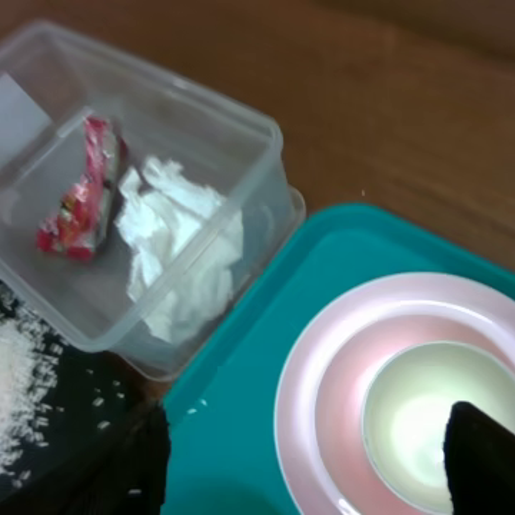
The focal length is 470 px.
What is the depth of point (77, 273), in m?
0.409
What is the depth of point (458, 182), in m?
0.385
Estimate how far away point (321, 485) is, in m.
0.278
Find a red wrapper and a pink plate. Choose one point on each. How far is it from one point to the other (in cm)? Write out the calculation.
Red wrapper: pixel (72, 229), depth: about 40.6 cm
Pink plate: pixel (409, 309), depth: about 32.2 cm
Difference across the image: about 28.4 cm
Depth difference = 40.6 - 32.2 = 8.4 cm
Total distance = sqrt(difference across the image^2 + depth difference^2) = sqrt(28.4^2 + 8.4^2) = 29.6 cm
